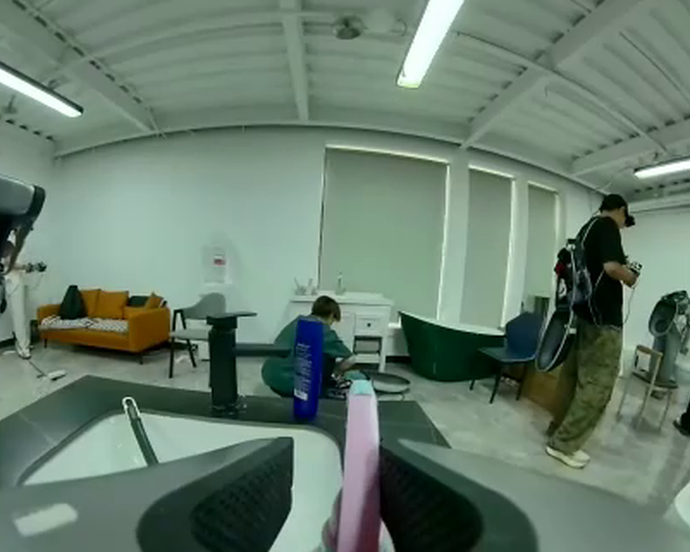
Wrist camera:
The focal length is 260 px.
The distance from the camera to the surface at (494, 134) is 2.916 m.
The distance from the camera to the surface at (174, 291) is 2.918 m.
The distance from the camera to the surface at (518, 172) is 3.249 m.
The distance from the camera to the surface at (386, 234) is 3.215 m.
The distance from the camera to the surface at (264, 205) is 3.022 m.
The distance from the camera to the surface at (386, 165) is 3.189 m.
